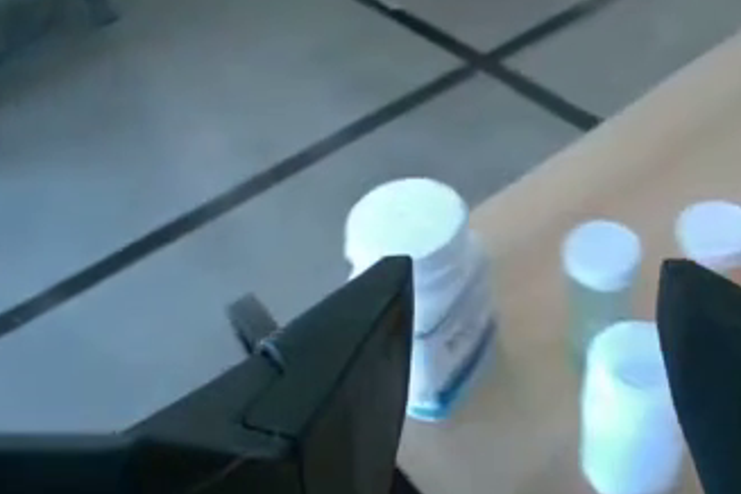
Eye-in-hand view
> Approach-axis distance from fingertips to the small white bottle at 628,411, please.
8.1 cm
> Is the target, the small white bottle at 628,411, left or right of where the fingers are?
right
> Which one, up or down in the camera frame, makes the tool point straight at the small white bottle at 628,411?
down
